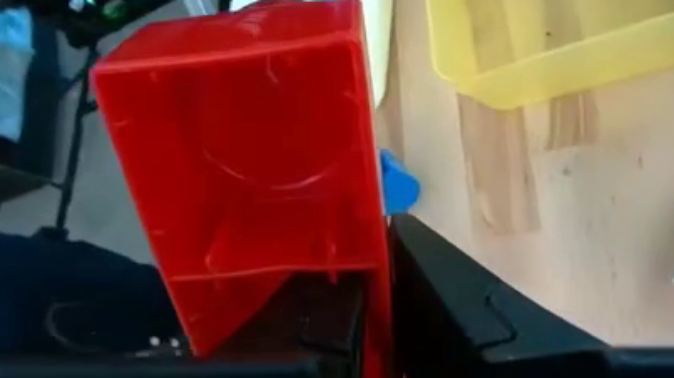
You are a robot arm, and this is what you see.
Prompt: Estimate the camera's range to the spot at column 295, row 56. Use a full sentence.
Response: Measured from the camera, the spot at column 295, row 56 is 6.0 centimeters away.

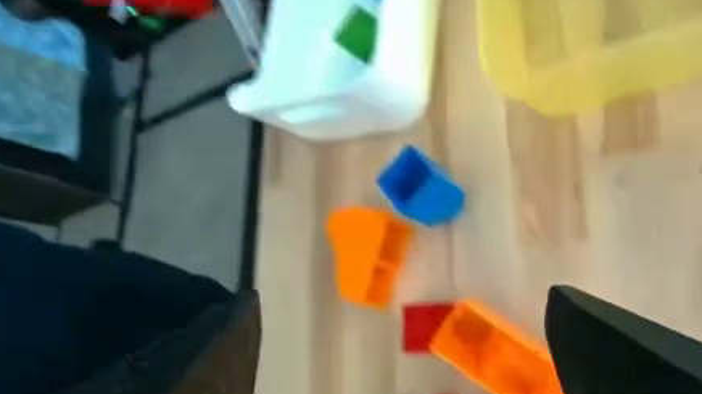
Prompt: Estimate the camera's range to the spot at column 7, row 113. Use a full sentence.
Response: Measured from the camera, the spot at column 7, row 113 is 206.7 centimeters away.

